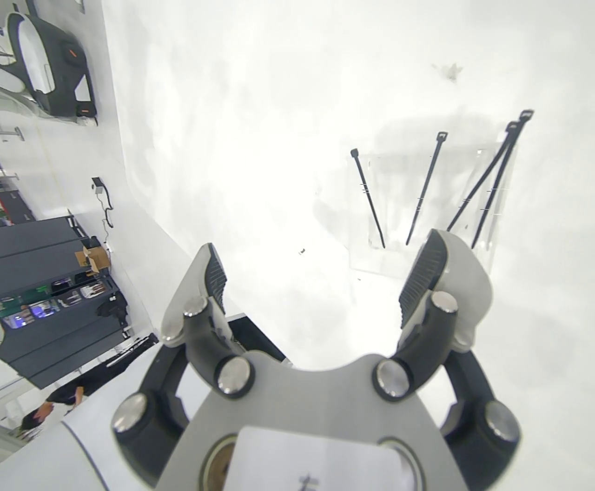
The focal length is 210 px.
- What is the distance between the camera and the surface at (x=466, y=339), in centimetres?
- 7.2 centimetres
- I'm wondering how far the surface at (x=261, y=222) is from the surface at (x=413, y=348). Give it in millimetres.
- 243 millimetres
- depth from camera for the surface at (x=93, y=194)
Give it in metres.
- 2.887 metres
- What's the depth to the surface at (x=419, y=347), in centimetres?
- 6.3 centimetres
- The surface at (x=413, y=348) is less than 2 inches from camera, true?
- No
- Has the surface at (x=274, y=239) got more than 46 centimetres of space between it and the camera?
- No
